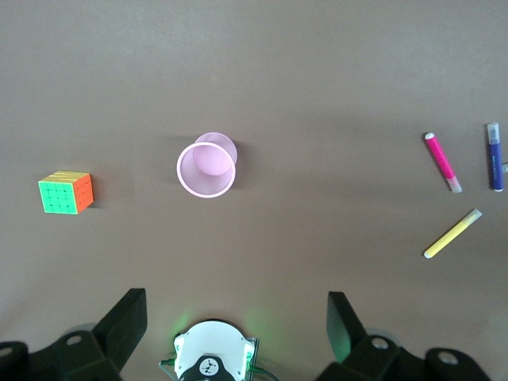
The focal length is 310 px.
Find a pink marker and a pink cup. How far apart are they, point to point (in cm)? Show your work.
Pink marker: at (432, 143), depth ≈ 53.5 cm
Pink cup: at (205, 164), depth ≈ 55.6 cm
Gap in the image plane ≈ 40.3 cm
Depth gap = 55.6 − 53.5 = 2.1 cm
Straight-line distance = √(gap in the image plane² + depth gap²) = √(40.3² + 2.1²) = 40.4 cm
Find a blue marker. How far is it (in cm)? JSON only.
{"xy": [493, 128], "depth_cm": 52.3}
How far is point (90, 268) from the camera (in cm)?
65.6
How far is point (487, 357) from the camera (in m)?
0.723
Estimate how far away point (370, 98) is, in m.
0.518
